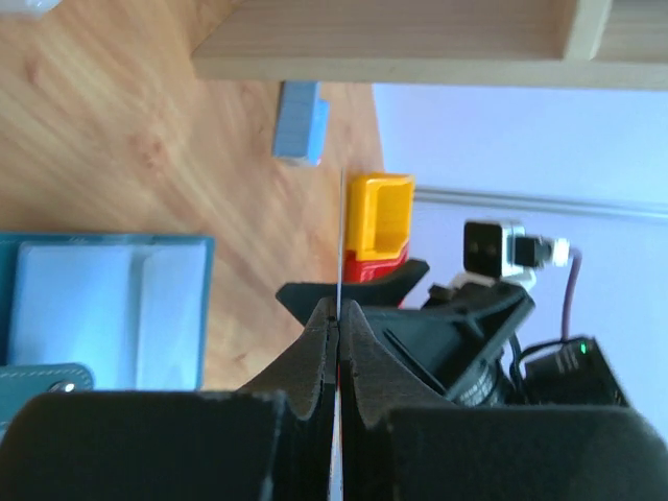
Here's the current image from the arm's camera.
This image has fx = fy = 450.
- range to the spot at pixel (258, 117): 357 millimetres.
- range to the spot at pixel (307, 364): 90 millimetres.
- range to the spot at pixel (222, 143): 309 millimetres.
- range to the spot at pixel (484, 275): 332 millimetres.
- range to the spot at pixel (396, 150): 930 millimetres.
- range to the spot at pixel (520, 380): 308 millimetres.
